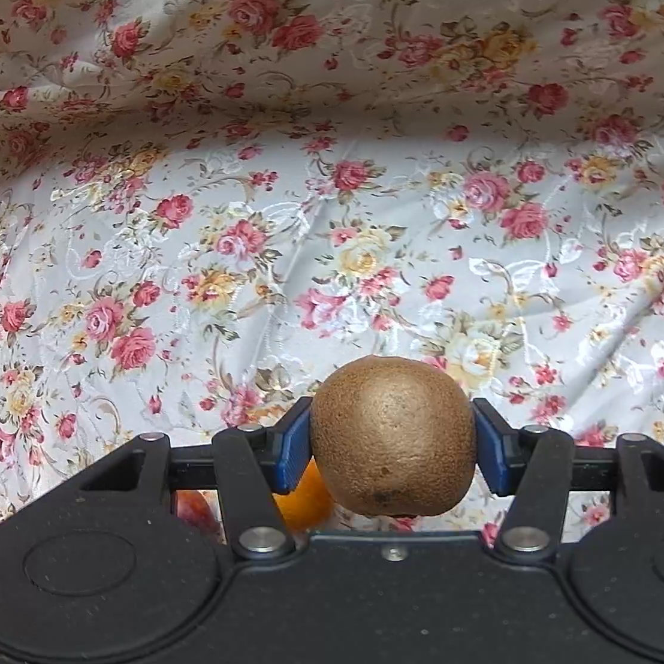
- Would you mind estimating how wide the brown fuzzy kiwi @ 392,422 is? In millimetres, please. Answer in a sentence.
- In reality, the brown fuzzy kiwi @ 392,422 is 48 millimetres wide.
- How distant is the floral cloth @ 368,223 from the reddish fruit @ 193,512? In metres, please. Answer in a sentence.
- Measured in 3D, the distance from the reddish fruit @ 193,512 to the floral cloth @ 368,223 is 0.180 metres.
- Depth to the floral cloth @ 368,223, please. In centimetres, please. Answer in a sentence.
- The z-distance from the camera to the floral cloth @ 368,223 is 25.2 centimetres.
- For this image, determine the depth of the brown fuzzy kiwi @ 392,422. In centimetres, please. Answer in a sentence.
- The estimated depth of the brown fuzzy kiwi @ 392,422 from the camera is 11.9 centimetres.
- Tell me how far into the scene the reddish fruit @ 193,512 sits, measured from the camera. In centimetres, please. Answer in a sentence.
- The reddish fruit @ 193,512 has a depth from the camera of 17.8 centimetres.
